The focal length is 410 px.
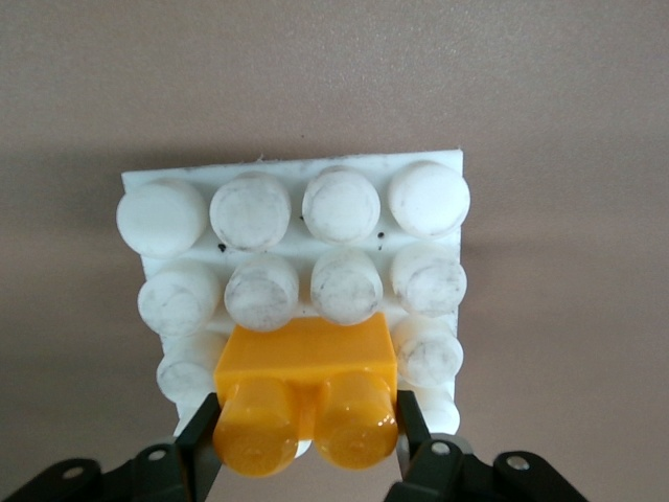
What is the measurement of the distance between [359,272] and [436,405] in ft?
0.224

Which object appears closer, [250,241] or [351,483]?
[250,241]

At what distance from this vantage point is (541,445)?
0.210 meters

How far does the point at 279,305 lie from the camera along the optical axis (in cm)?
14.3

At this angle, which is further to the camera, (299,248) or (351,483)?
(351,483)

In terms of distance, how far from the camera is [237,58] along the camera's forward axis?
5.54 inches

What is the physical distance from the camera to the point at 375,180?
0.475ft

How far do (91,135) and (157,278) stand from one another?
0.193 ft

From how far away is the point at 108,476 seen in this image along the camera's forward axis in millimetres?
110

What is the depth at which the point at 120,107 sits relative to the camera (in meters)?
0.144

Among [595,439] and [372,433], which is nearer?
[372,433]

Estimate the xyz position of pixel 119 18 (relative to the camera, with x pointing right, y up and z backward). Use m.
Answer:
(-0.073, 0.079, -0.135)

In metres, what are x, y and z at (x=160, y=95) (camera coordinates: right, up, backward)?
(-0.063, 0.057, -0.144)

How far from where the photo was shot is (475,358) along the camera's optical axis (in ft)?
0.620

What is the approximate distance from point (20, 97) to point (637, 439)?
1.042 ft

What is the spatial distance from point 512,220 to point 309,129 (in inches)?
3.55

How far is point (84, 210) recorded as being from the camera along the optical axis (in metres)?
0.156

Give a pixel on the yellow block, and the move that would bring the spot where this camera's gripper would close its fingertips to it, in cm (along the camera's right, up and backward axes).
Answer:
(303, 365), offset (-0.1, 2.5, 2.5)
